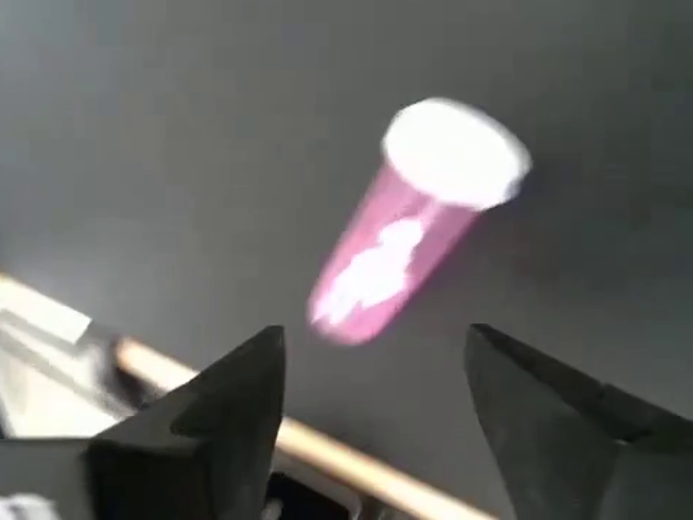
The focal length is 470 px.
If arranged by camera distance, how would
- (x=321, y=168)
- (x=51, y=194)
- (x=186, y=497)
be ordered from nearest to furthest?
(x=186, y=497) < (x=321, y=168) < (x=51, y=194)

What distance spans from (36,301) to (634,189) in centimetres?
33.4

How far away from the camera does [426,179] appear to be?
10.3 cm

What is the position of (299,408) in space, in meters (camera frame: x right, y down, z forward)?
(-0.020, 0.062, 0.194)

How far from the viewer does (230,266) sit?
18.1cm

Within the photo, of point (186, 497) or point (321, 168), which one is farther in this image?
point (321, 168)

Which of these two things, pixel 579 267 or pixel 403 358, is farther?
pixel 403 358

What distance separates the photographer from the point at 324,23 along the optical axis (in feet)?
0.401

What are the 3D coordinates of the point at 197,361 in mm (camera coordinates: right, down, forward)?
(-72, 49, 222)

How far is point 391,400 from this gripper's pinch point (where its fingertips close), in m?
0.063

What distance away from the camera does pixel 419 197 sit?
106 mm

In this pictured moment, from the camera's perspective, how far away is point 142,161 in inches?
7.24

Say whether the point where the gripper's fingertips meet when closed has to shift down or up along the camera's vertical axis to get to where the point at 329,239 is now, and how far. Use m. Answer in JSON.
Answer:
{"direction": "up", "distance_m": 0.026}

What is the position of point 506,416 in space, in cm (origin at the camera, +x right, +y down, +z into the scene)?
(2.9, 2.9, 8.7)

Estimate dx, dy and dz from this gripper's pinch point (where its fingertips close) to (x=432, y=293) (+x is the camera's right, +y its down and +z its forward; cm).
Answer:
(1.8, -0.9, 2.8)

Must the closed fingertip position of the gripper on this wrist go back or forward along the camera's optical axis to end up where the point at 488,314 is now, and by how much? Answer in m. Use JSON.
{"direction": "forward", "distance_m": 0.021}

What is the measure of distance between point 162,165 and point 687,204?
16.5cm

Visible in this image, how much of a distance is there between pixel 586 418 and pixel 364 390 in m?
0.111

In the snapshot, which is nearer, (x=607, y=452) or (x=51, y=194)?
(x=607, y=452)

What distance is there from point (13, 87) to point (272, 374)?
21.6cm

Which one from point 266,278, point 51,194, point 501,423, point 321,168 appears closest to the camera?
point 501,423

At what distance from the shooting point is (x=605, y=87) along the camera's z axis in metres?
0.096

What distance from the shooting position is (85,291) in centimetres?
25.4

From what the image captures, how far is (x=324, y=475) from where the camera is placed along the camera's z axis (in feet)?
0.605

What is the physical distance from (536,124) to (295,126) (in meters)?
0.068

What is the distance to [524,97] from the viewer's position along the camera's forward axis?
4.12 inches

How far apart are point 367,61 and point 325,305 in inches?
2.63
